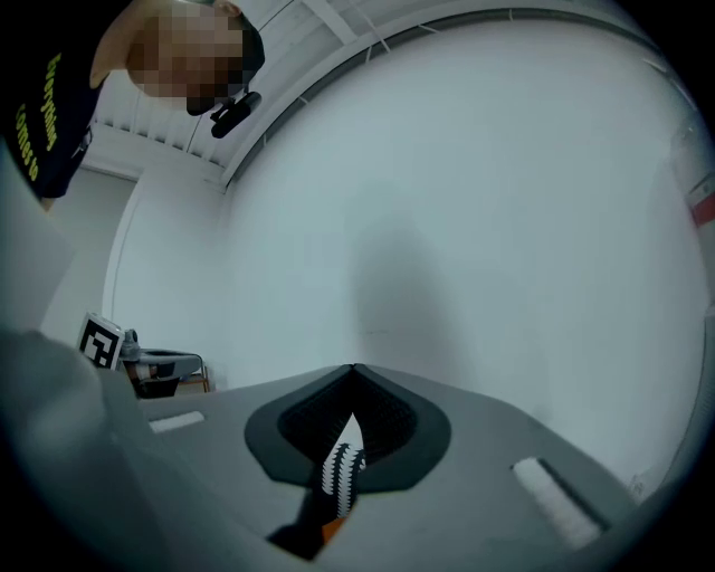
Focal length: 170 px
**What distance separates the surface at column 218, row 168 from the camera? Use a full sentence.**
The distance between the camera and the surface at column 218, row 168 comes out to 137.8 cm.

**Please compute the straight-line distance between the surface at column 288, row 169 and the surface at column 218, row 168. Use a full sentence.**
The straight-line distance between the surface at column 288, row 169 and the surface at column 218, row 168 is 147.9 cm.

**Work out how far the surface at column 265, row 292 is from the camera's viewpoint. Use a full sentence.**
Seen from the camera, the surface at column 265, row 292 lies at a depth of 78.0 cm.

